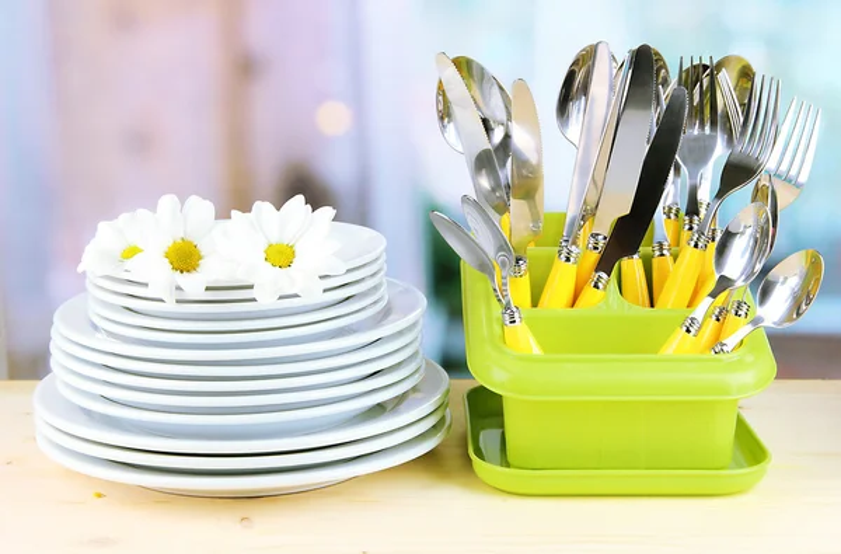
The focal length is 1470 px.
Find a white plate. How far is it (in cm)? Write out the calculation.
Position in the image: (250, 481)
Edges: (48, 456), (443, 439)
Size in pixels = √((443 − 48)² + (456 − 439)²) = 395 px
True size ≈ 22.8 cm
Depth = focal length × true size / size in pixels = 1470 × 22.8 / 395 = 84.9 cm
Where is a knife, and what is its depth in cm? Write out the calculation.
Position in the image: (580, 183)
Edges: (555, 306), (606, 42)
Size in pixels = √((606 − 555)² + (306 − 42)²) = 269 px
True size ≈ 16.3 cm
Depth = focal length × true size / size in pixels = 1470 × 16.3 / 269 = 89.1 cm
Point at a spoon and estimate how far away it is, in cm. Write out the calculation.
Position in the image: (729, 268)
Edges: (674, 352), (767, 208)
Size in pixels = √((767 − 674)² + (352 − 208)²) = 171 px
True size ≈ 10.1 cm
Depth = focal length × true size / size in pixels = 1470 × 10.1 / 171 = 86.8 cm
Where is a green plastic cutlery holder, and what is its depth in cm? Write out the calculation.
Position in the image: (607, 379)
Edges: (467, 337), (733, 418)
Size in pixels = √((733 − 467)² + (418 − 337)²) = 278 px
True size ≈ 16.3 cm
Depth = focal length × true size / size in pixels = 1470 × 16.3 / 278 = 86.2 cm
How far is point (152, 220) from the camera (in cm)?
89.1
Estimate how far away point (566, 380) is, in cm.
84.0
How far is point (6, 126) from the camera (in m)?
1.090
